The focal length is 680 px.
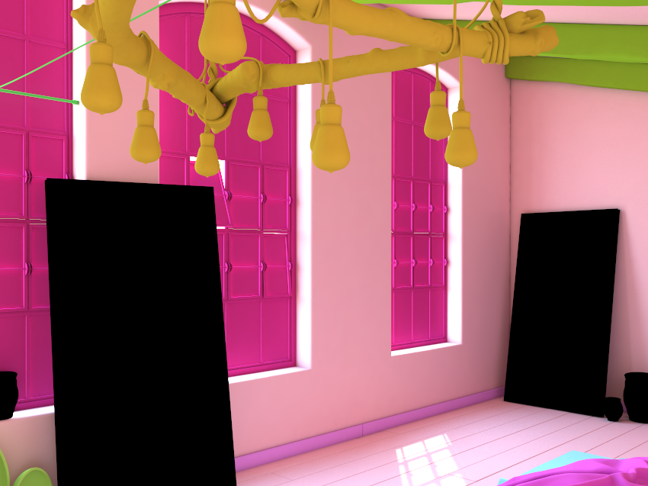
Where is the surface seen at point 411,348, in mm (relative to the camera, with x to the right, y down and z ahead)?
(931, 1122, 7177)

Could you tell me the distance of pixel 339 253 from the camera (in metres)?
6.15

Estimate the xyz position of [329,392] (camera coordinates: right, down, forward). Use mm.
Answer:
(52, 1343, 6047)

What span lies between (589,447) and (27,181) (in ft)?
16.6

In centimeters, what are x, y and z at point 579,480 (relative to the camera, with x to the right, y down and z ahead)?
(149, 138, 390)

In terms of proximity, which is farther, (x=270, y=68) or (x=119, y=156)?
(x=119, y=156)

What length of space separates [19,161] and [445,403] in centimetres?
490

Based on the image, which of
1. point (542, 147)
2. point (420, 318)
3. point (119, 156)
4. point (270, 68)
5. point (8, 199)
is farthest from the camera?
point (542, 147)

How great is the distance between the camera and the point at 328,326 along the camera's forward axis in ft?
19.8

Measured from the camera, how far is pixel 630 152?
7.26 meters

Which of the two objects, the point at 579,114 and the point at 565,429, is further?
the point at 579,114

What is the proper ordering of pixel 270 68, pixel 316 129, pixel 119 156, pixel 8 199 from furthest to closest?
1. pixel 119 156
2. pixel 8 199
3. pixel 270 68
4. pixel 316 129

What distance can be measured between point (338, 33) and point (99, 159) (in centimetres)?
266

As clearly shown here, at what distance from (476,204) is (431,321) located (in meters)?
1.45

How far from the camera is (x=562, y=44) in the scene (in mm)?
5862

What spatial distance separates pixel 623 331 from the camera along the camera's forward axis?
23.9 feet

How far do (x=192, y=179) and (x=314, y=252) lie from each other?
1.26 metres

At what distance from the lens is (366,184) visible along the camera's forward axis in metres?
6.42

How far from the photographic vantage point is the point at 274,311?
5.89 meters

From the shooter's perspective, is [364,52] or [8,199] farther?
[364,52]

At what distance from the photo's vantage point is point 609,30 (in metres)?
5.58

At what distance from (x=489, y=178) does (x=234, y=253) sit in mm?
3677

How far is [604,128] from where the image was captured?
24.5 ft
